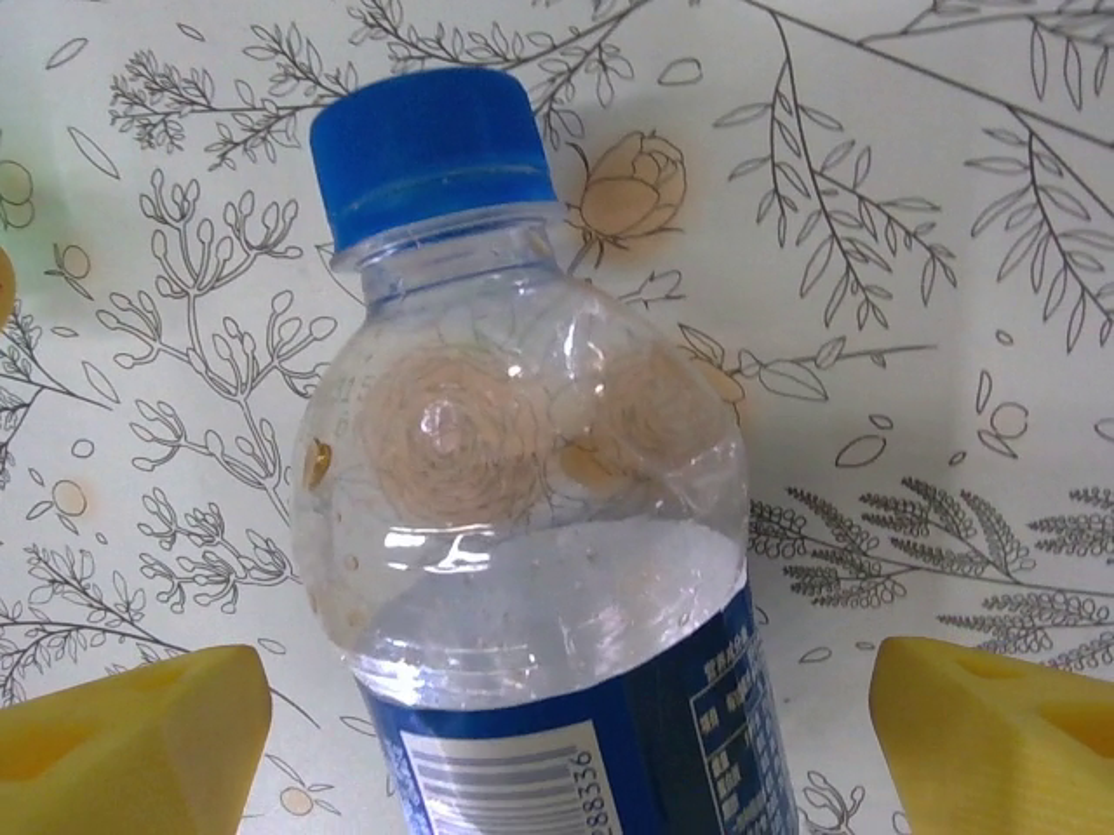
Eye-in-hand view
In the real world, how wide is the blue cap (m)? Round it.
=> 0.02 metres
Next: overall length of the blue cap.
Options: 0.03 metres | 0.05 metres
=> 0.03 metres
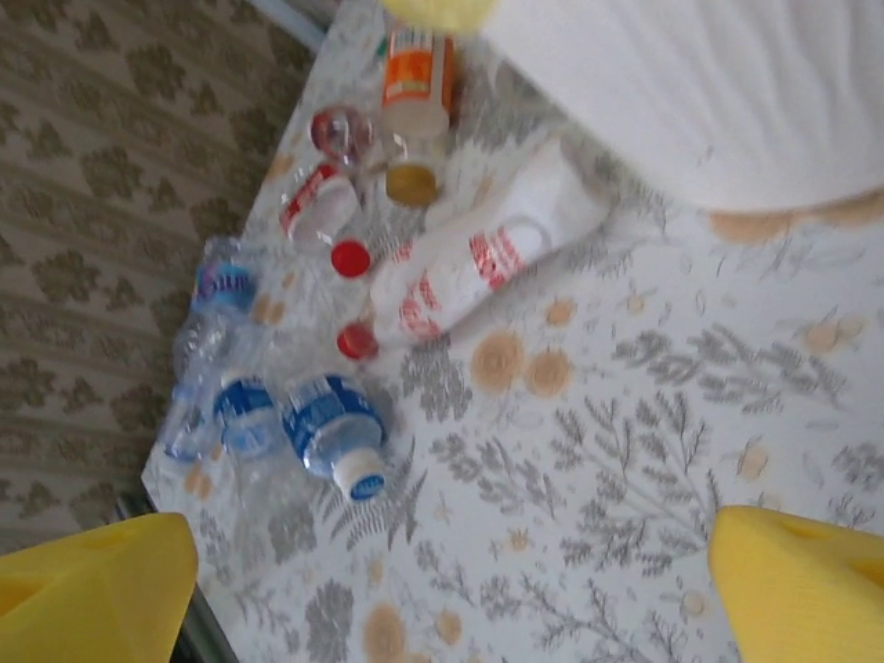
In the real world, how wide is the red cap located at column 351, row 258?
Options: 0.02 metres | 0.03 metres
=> 0.03 metres
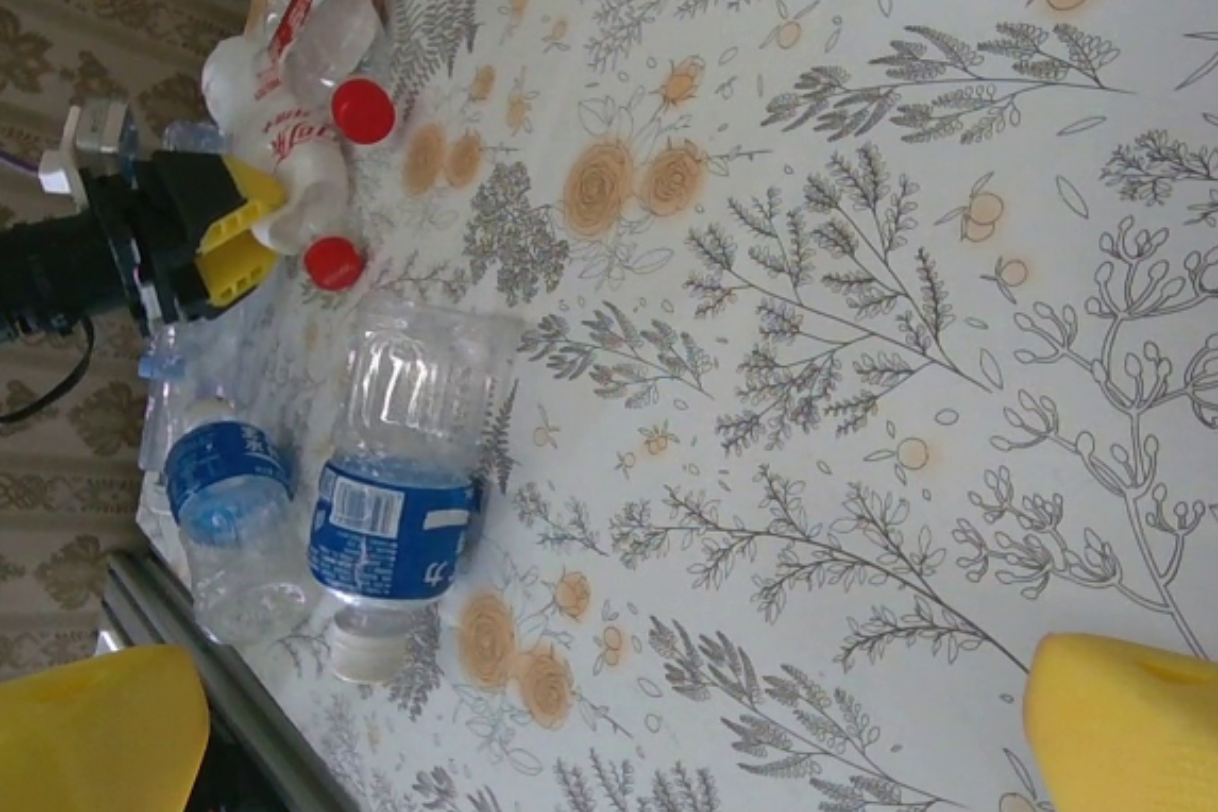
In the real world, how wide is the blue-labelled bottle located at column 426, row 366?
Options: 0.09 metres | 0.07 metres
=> 0.07 metres
